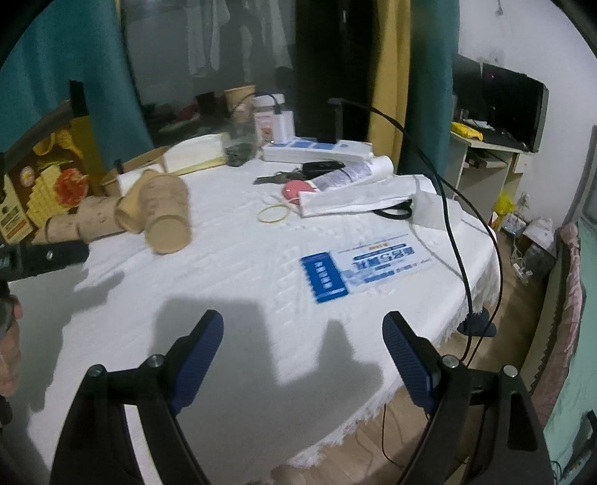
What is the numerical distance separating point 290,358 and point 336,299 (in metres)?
0.061

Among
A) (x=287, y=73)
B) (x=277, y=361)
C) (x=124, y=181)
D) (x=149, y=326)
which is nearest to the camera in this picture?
(x=277, y=361)

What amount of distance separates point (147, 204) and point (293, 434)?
0.261 m

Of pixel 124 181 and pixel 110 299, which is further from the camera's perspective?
pixel 124 181

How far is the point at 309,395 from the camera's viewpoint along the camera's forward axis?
0.428 ft

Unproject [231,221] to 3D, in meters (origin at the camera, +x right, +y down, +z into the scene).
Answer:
(-0.083, -0.027, 0.283)

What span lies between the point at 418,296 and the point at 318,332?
91 millimetres

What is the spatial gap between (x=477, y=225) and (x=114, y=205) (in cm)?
49.9

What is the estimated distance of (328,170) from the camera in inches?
13.15

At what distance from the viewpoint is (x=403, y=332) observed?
0.090 meters

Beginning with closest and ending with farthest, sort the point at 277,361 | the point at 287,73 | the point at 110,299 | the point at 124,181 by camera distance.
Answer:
1. the point at 277,361
2. the point at 110,299
3. the point at 124,181
4. the point at 287,73

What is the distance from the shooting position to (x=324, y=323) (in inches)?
6.70

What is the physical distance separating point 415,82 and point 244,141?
2.084 feet

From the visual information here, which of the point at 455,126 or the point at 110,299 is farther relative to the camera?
the point at 455,126

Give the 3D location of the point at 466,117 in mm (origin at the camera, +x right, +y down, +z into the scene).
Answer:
(918, -693, 909)

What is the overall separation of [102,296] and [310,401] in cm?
25.3

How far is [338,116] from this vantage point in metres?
0.353

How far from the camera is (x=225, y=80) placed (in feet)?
2.568

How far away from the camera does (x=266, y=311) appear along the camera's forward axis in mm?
183

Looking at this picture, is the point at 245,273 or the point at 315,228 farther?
the point at 315,228

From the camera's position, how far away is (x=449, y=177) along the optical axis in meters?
0.789

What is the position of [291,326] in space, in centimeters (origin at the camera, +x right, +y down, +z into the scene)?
(-0.6, 6.4, 17.0)

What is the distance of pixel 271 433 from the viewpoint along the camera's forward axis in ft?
0.365
